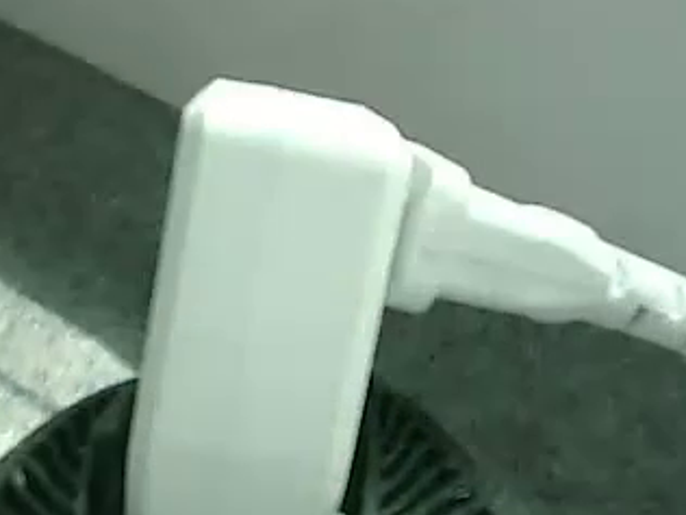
### Relative to the camera, is the spot at pixel (x=9, y=366) nearer than the white outlet socket block located at (x=272, y=313)? Answer yes or no.
no

### Relative to the camera, is the spot at pixel (x=543, y=122) nearer than the spot at pixel (x=202, y=203)? Answer yes or no.
no

### Relative to the camera, is the spot at pixel (x=595, y=114) nearer than the spot at pixel (x=126, y=413)? Answer yes or no.
no

